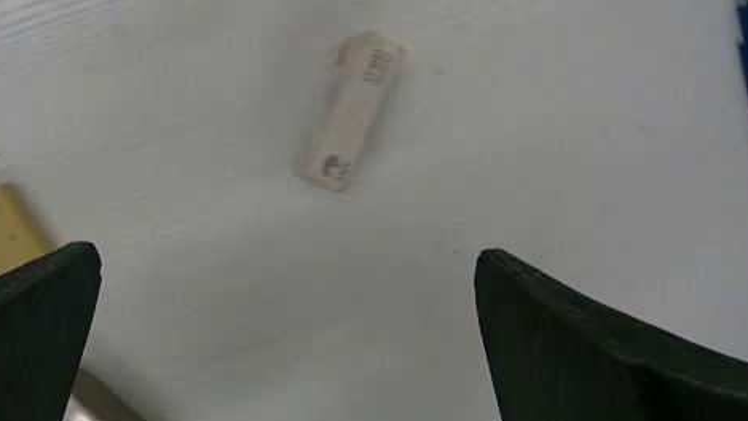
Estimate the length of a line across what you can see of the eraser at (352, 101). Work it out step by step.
Physical size ≈ 5.3 cm
Endpoints: (320, 184), (379, 36)
Apparent size = √((379 - 320)² + (184 - 36)²) = 159 px
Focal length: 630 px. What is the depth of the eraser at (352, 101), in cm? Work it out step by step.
Depth = focal length · physical size / apparent size = 630 · 5.3 / 159 = 21.0 cm
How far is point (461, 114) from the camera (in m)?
0.246
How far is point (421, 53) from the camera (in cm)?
24.0
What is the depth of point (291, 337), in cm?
24.8
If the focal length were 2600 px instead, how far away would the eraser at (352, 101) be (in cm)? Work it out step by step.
Depth = focal length · physical size / apparent size = 2600 · 5.3 / 159 = 86.7 cm
